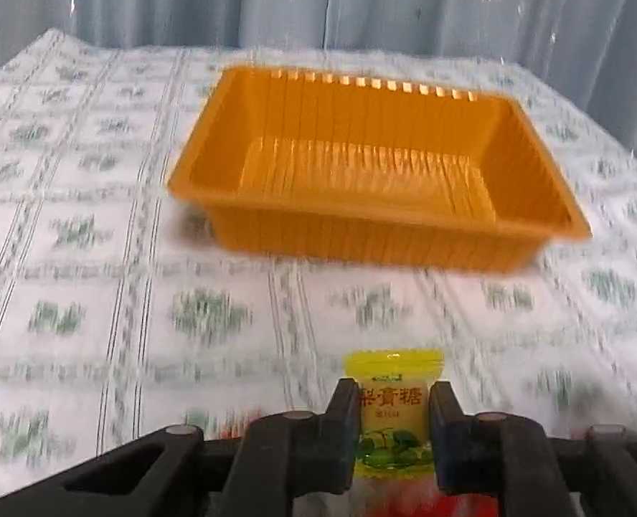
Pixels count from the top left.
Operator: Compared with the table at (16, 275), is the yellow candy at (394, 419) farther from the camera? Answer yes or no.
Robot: no
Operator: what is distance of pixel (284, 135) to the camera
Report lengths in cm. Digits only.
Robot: 49
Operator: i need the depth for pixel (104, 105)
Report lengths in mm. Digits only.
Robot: 539
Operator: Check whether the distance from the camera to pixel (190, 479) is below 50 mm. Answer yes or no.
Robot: no
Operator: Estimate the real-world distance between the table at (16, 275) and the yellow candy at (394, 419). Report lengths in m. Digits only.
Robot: 0.30
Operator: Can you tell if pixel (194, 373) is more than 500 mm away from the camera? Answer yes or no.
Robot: no
